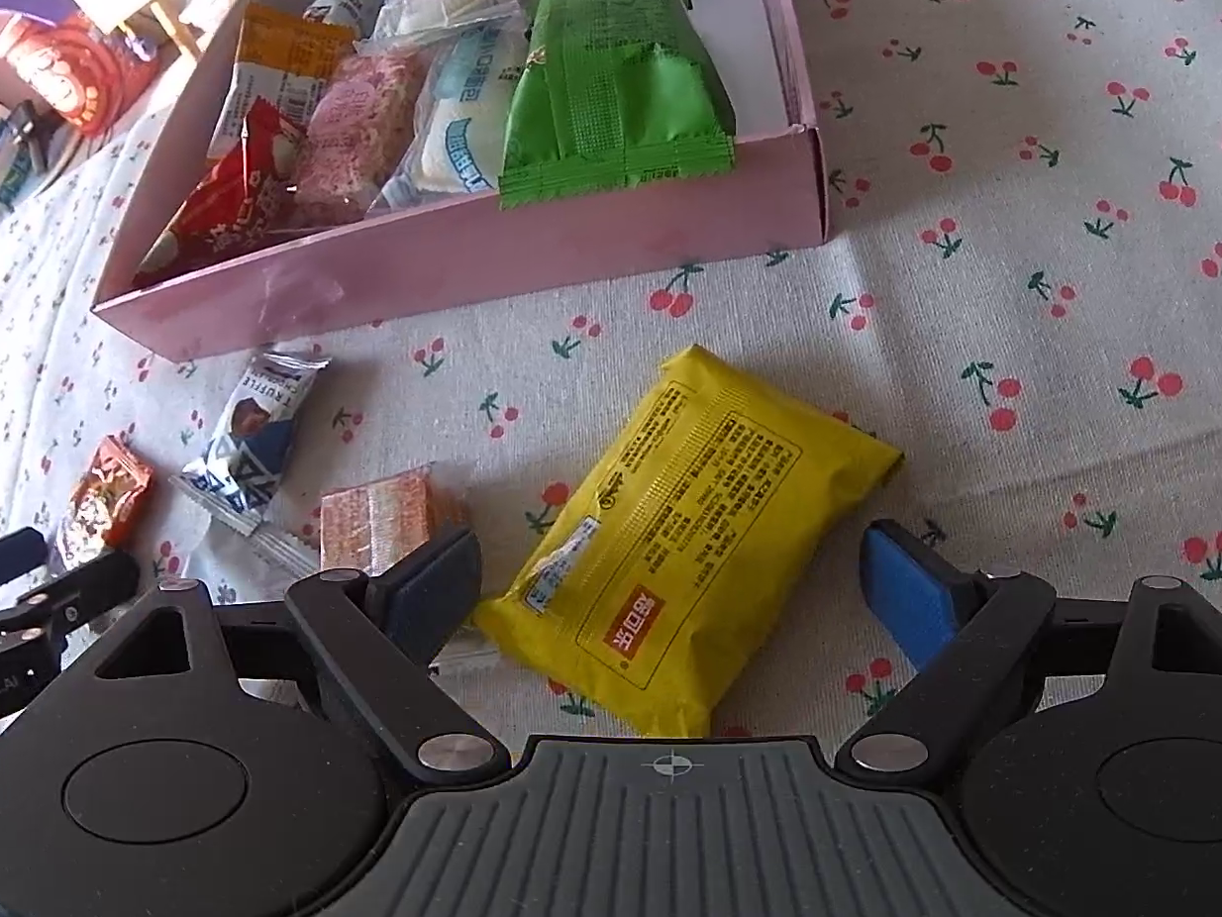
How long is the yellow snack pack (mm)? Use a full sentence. Taking its longest dimension, the yellow snack pack measures about 68 mm.
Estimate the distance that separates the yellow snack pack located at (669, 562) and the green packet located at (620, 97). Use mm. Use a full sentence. distance from the yellow snack pack located at (669, 562) to the green packet located at (620, 97) is roughly 102 mm
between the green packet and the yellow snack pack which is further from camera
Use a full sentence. Ranking the green packet and the yellow snack pack by depth, the farther comes out as the green packet.
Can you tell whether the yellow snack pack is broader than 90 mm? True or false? False.
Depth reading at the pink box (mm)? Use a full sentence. Looking through the camera, the pink box is about 191 mm away.
